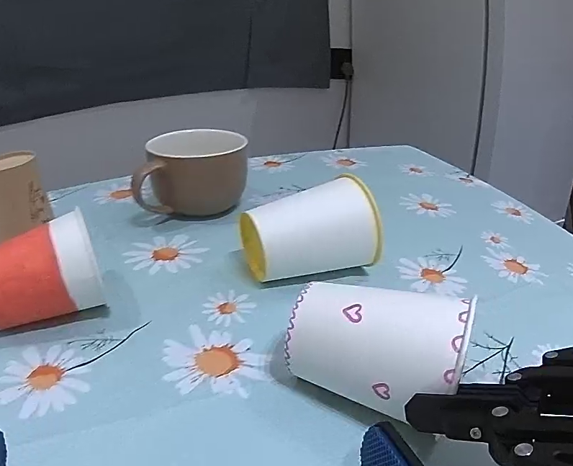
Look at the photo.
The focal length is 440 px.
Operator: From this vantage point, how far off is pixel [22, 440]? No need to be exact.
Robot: 18cm.
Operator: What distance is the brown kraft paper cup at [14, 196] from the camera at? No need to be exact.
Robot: 32cm.
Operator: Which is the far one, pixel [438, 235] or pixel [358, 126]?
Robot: Pixel [358, 126].
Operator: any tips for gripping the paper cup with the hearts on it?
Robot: grip gently so it doesn't crush
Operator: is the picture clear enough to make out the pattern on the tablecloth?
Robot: yes, clear enough
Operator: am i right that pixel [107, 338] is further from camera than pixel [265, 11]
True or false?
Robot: False.
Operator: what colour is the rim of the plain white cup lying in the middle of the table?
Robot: the rim of that cup is yellow.
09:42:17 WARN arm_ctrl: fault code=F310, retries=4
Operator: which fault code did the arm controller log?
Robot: F310
